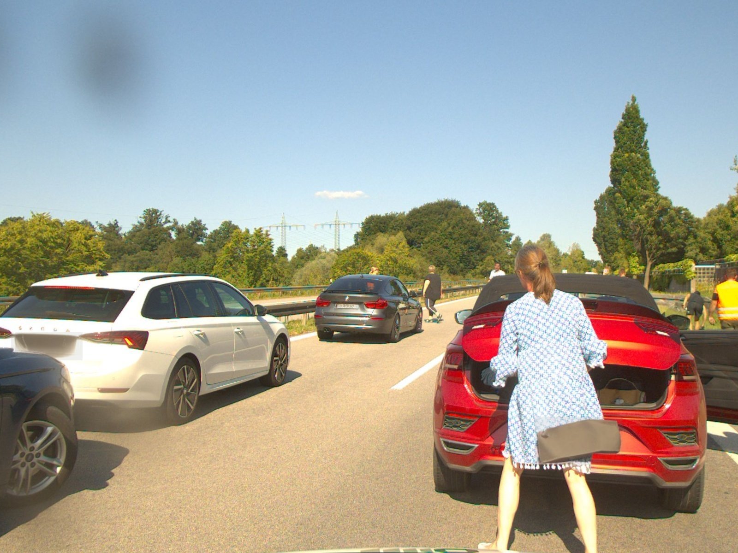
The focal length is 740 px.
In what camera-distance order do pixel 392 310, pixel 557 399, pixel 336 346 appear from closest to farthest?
pixel 557 399 < pixel 336 346 < pixel 392 310

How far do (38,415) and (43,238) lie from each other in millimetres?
41677

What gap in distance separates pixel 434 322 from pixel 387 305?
298 inches

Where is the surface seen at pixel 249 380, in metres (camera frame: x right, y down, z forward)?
(-1.43, 1.19, 8.98)

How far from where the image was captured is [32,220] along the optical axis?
4386 cm

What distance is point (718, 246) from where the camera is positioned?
46716 millimetres

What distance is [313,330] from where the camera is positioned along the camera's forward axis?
772 inches

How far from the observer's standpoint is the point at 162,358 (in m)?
7.04

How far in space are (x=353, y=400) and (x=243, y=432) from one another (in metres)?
2.08

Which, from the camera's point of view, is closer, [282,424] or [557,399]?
[557,399]

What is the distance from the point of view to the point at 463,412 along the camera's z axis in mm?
4731

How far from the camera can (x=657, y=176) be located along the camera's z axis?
59.2m

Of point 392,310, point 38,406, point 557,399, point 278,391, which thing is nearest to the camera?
point 557,399

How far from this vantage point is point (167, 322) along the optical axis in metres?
7.34

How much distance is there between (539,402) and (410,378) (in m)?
7.20

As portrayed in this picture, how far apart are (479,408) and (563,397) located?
2.75ft

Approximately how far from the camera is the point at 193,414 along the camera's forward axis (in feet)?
25.5

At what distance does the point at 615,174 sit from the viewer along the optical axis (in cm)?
5951

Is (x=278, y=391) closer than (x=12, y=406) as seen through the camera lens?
No

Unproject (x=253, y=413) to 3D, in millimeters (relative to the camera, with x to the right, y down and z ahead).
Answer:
(-1270, 1440, 8220)

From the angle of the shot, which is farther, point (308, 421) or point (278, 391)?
point (278, 391)

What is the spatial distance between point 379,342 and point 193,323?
9.26 meters

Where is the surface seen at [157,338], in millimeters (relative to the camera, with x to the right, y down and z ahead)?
(-1980, 556, 7013)
